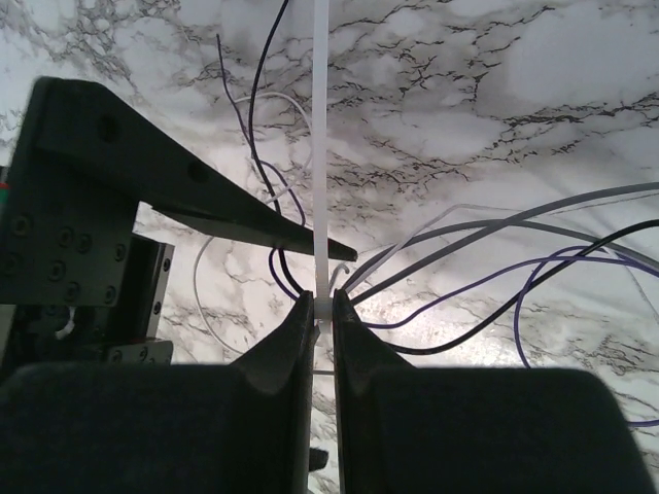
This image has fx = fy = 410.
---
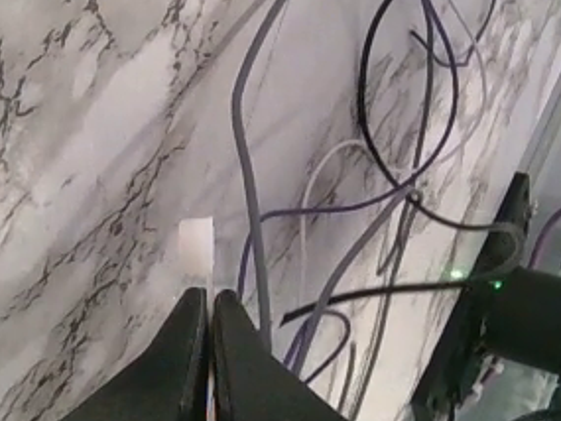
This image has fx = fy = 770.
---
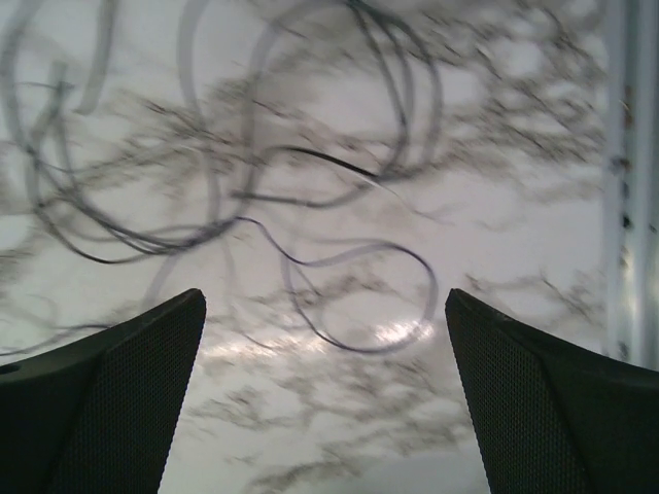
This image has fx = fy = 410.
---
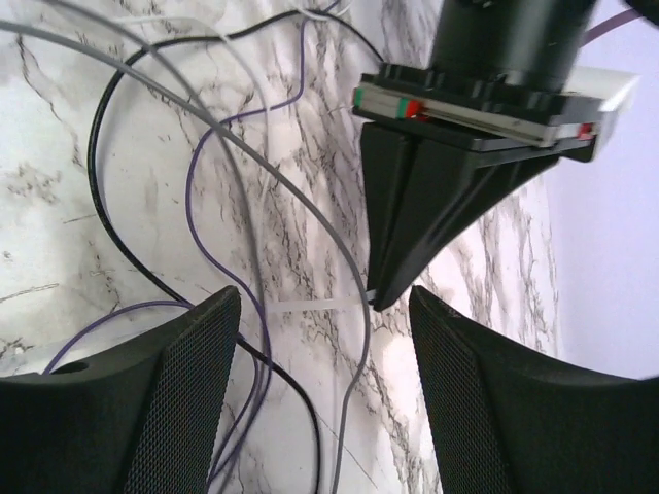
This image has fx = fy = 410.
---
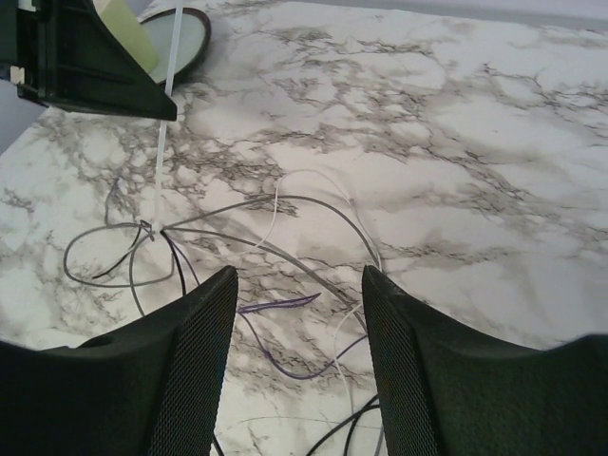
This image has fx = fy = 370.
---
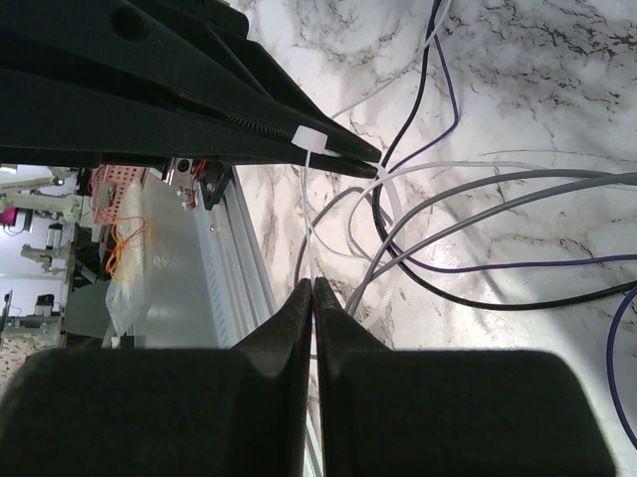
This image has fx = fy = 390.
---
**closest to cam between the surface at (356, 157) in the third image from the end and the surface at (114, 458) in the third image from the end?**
the surface at (114, 458) in the third image from the end

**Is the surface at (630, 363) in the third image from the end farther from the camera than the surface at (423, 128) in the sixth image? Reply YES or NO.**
YES

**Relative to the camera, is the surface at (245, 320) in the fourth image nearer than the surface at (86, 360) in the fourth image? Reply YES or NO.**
NO

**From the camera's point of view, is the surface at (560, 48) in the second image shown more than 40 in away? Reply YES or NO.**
NO

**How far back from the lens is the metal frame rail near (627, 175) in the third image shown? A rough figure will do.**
11 in

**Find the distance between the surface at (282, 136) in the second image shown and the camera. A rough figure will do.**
10 in

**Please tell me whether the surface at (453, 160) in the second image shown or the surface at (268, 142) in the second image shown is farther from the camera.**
the surface at (453, 160) in the second image shown

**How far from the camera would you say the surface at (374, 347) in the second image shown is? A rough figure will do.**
15 in

